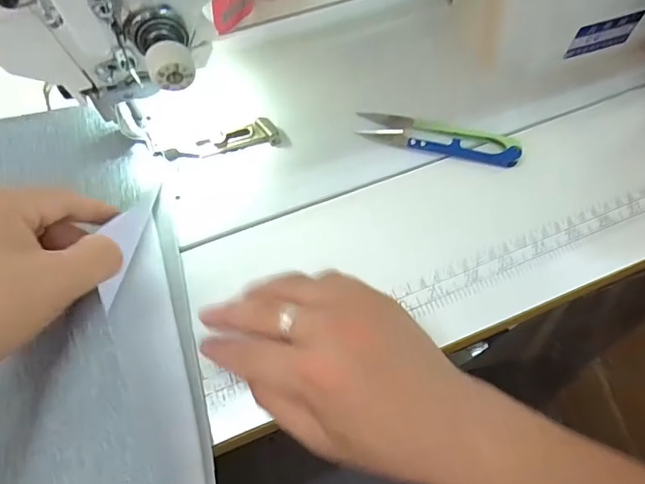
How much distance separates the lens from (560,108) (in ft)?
1.171

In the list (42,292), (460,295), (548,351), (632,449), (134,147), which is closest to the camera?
(42,292)

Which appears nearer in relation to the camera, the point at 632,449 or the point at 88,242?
the point at 88,242

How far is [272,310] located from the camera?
0.762ft

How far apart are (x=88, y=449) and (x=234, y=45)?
304 millimetres

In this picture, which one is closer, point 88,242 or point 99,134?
point 88,242

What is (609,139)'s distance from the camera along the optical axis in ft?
1.088

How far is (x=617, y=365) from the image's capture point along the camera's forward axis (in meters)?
0.446

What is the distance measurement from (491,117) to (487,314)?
0.200 meters

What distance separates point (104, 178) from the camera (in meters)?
0.319

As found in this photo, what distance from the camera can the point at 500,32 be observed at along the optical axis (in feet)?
1.072

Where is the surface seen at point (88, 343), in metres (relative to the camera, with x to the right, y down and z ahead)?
(-0.107, 0.046, 0.222)

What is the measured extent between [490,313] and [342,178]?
221mm

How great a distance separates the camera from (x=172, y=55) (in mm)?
207

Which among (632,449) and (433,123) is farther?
(632,449)

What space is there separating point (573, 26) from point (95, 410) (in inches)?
14.43

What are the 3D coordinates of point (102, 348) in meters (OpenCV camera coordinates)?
(-0.100, 0.049, 0.220)

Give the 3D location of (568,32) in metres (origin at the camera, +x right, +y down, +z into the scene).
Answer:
(0.175, -0.148, 0.318)

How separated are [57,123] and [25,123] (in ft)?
0.074

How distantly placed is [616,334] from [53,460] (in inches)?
18.97

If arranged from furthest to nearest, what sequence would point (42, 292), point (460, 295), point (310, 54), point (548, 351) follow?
1. point (548, 351)
2. point (310, 54)
3. point (460, 295)
4. point (42, 292)

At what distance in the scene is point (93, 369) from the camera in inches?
8.46

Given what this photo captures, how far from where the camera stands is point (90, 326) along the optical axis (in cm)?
22.7
